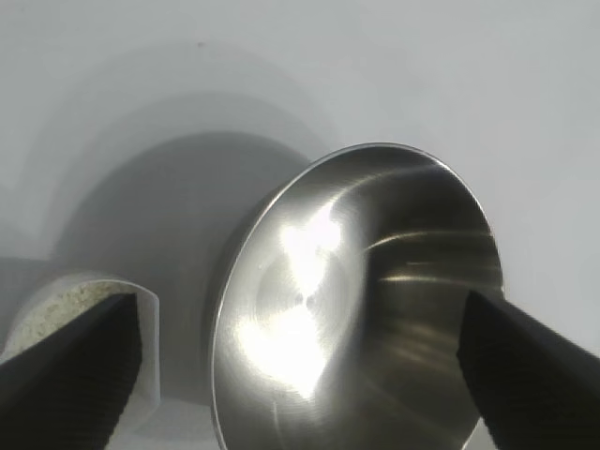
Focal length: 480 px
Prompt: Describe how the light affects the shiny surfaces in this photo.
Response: Bright light makes strong, washed-out glare on the inside of the metal bowl.

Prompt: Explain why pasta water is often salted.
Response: Salting the water seasons the pasta from within as it cooks.

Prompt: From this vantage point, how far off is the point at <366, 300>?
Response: 363 millimeters.

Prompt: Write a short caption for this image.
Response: Metal bowl beside a cup of pale grains

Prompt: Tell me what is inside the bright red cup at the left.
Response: The cup at the left is white, not red, and it holds pale, grainy contents.

